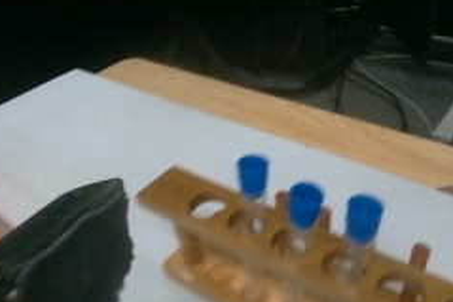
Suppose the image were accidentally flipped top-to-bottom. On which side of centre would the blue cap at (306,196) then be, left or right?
right
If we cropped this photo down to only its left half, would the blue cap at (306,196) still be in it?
no
